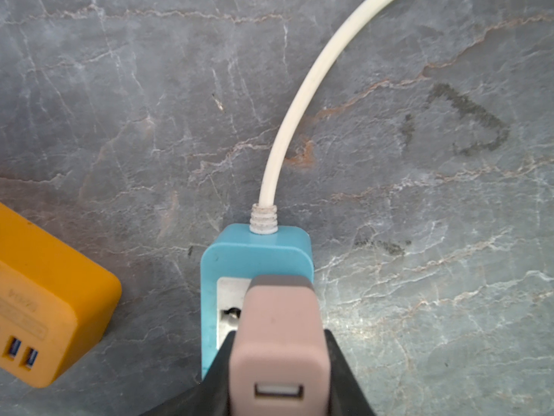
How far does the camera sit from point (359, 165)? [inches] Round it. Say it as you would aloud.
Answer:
five inches
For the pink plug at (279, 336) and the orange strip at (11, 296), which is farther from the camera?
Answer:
the orange strip
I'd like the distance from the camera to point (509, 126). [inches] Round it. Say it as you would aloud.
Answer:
five inches
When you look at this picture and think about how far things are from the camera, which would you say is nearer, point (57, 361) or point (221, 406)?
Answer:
point (221, 406)
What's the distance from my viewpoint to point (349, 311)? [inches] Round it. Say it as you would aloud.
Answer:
six inches
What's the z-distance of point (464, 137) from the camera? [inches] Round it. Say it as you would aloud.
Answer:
five inches
